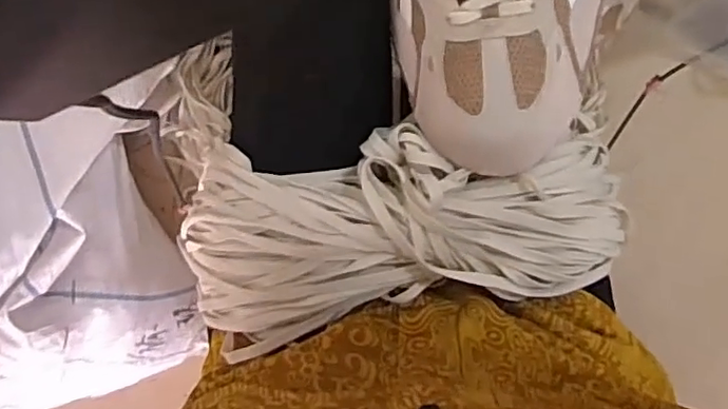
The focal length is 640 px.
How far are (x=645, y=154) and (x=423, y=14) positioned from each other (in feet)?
1.677

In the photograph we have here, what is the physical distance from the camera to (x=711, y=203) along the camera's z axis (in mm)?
830

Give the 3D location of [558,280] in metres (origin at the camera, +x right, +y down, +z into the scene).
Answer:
(0.129, 0.051, 0.424)

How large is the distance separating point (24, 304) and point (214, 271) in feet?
1.104

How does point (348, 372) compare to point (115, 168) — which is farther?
point (115, 168)

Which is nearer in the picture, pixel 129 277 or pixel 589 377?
pixel 589 377

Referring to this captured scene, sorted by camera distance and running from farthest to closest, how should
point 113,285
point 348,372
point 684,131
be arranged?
point 684,131 → point 113,285 → point 348,372

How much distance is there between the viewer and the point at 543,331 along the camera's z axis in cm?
43.0

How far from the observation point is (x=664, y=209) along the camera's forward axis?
2.715 feet

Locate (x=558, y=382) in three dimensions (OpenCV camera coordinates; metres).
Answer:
(0.123, 0.112, 0.402)

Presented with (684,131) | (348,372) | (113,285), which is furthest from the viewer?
(684,131)

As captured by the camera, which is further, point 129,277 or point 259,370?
point 129,277

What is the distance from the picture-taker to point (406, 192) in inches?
16.16

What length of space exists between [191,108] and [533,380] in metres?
0.497

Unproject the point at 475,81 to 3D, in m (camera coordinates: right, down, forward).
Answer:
(0.069, -0.077, 0.397)

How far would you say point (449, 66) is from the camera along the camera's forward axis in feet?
1.340

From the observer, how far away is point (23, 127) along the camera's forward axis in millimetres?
645

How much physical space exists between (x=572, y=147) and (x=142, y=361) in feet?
1.810

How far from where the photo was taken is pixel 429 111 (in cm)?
42.8

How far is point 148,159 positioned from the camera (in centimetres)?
78.9

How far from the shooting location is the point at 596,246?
1.416 feet

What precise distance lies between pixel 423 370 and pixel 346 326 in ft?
0.182

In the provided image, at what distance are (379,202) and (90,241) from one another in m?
0.429
